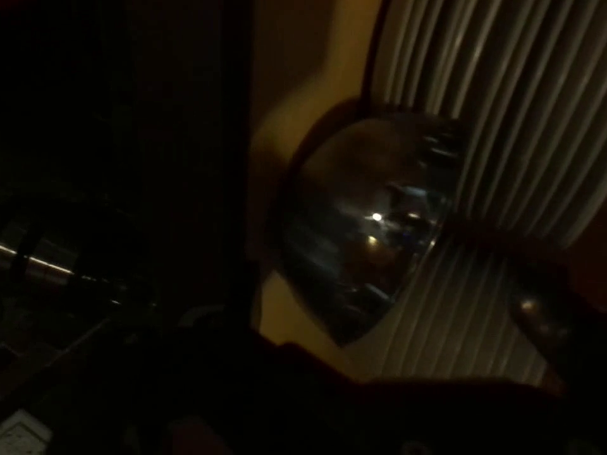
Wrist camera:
Behind the spot at (494, 333), at a greater camera distance, sits the spot at (97, 196), by 19.9 inches.
The distance from the camera to the spot at (469, 367) is 12.7 inches.
Measured in 3D, the distance from the spot at (533, 371) to the spot at (552, 305) is 8.1 inches.
